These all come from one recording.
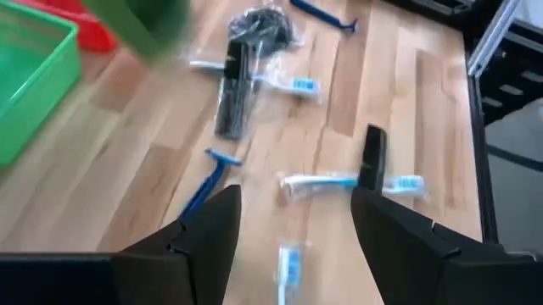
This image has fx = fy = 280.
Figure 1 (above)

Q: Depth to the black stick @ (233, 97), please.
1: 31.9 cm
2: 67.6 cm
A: 1
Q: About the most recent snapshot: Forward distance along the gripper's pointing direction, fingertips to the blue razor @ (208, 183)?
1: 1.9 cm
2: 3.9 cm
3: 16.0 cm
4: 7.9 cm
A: 3
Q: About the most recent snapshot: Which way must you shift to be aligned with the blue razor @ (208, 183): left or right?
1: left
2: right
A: 1
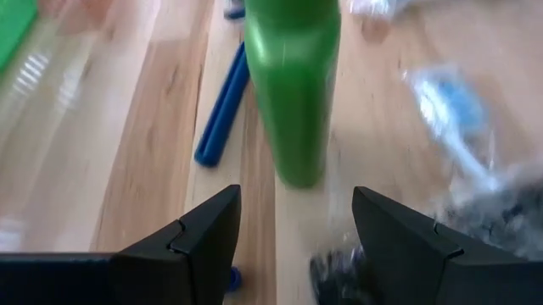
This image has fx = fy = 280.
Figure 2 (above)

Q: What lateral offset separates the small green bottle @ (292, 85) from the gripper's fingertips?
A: left by 0.5 cm
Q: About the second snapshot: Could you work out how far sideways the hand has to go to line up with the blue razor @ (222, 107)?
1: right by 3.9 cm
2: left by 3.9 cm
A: 2
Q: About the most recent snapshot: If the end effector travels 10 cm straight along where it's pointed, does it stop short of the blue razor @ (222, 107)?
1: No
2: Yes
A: 1
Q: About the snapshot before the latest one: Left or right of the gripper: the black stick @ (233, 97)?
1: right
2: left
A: 2
